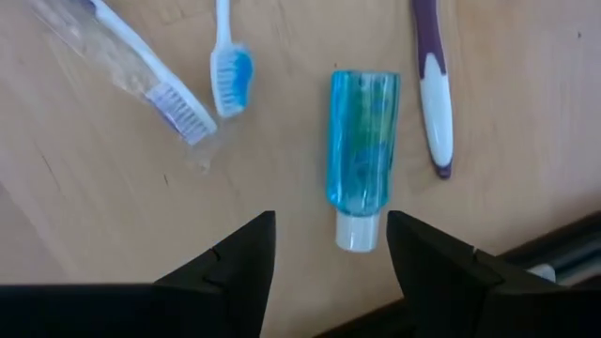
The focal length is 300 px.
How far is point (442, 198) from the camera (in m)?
0.189
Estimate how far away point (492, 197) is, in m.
0.197
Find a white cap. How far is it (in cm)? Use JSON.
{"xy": [357, 233], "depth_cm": 15.8}
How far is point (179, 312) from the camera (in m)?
0.040
